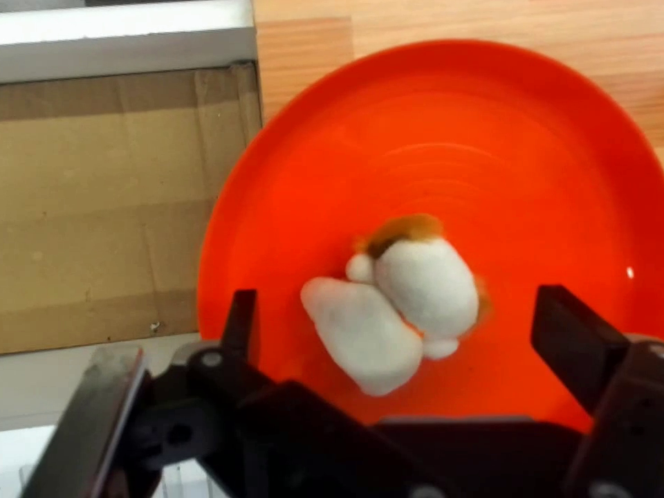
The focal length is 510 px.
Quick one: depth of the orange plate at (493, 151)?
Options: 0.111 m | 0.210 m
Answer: 0.210 m
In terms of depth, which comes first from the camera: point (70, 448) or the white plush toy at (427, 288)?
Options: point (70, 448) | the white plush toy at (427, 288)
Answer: point (70, 448)
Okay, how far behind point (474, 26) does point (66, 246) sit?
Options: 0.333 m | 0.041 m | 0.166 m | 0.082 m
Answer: 0.082 m
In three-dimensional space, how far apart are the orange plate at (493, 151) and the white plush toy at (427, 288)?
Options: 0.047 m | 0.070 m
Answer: 0.070 m
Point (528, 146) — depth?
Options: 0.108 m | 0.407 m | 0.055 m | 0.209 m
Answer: 0.209 m
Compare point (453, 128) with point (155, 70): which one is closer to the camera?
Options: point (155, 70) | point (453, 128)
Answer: point (453, 128)
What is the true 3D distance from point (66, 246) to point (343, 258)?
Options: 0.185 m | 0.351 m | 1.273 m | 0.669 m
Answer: 0.185 m
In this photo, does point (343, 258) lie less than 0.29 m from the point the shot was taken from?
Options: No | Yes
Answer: Yes
